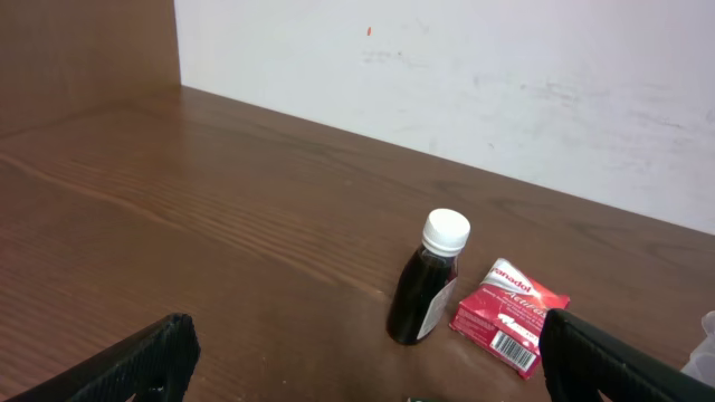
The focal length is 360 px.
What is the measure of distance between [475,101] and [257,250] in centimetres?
39.4

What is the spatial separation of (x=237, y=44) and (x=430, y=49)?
0.330m

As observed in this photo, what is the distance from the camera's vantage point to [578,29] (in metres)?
0.472

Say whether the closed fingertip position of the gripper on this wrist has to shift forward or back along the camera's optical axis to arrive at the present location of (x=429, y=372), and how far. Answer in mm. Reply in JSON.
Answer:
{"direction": "forward", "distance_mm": 179}

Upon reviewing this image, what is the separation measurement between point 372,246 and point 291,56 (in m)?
0.382

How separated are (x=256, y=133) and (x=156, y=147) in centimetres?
14.6

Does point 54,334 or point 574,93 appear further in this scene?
point 574,93

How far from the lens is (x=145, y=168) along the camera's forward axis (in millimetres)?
444

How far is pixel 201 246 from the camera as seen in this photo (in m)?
0.347

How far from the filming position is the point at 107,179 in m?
0.412

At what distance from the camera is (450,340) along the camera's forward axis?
11.95 inches

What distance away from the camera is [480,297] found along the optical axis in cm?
30.1

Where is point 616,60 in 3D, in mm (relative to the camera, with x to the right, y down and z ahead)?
(340, -187, 475)

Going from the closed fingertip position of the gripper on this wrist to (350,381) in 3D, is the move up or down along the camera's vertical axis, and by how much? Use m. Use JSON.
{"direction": "down", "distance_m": 0.094}

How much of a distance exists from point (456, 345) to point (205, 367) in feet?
0.635

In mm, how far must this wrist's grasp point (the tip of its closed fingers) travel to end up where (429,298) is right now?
181

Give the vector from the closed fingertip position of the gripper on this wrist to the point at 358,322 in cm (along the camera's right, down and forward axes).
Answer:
(0.0, 6.7, 20.8)

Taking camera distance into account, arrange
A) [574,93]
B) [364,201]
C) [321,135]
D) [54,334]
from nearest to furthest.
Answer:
[54,334] < [364,201] < [574,93] < [321,135]

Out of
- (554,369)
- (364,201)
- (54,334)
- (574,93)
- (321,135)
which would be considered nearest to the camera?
(554,369)

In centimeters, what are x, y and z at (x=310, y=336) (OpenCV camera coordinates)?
(-3.8, 10.5, 28.4)

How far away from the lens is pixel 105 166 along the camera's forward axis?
0.432 meters

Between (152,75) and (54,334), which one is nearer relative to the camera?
(54,334)

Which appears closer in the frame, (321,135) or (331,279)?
(331,279)

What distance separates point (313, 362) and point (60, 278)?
0.217 metres

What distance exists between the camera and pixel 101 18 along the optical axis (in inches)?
20.27

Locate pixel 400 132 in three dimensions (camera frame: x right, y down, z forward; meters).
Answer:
(0.069, -0.117, 0.609)

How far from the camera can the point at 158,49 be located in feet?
2.036
